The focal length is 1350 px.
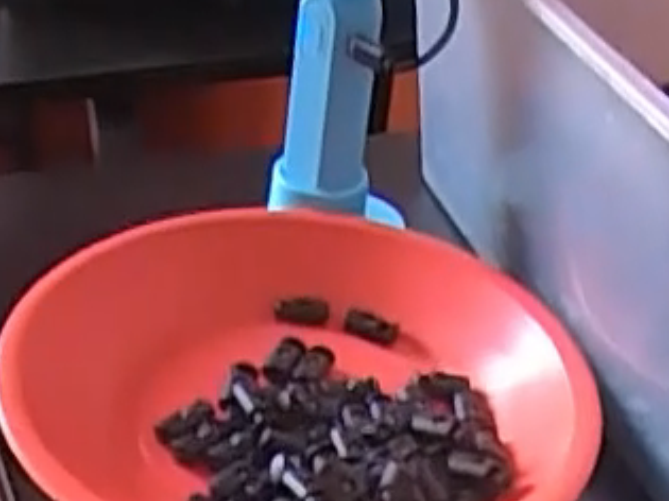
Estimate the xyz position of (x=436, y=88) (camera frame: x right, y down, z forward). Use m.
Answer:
(0.044, -0.070, 0.582)

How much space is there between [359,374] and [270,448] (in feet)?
0.216

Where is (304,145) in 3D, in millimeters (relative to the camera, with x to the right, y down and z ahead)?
(-12, -43, 557)

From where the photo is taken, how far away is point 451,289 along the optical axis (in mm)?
512

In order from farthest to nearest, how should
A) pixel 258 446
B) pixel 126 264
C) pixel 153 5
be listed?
pixel 153 5, pixel 126 264, pixel 258 446

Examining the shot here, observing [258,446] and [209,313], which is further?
[209,313]

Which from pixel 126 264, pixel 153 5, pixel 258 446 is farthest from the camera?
pixel 153 5

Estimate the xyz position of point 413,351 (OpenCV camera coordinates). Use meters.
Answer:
(0.029, 0.038, 0.509)

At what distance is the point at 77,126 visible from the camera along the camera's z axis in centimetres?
71.3

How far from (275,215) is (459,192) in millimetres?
122

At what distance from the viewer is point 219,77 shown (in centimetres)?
74.2

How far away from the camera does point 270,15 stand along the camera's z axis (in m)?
0.762

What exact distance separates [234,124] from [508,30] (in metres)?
0.249

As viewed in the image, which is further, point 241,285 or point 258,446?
point 241,285

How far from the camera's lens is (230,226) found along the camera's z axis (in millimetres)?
527

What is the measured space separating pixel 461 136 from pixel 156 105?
0.190 m

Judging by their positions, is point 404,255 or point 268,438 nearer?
point 268,438

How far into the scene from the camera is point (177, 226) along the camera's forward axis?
1.717 ft

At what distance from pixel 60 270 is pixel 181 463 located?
86 millimetres

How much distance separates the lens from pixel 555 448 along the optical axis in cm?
43.5

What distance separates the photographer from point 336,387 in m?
0.476

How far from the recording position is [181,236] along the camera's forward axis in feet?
1.715

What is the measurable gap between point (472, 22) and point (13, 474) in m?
0.253
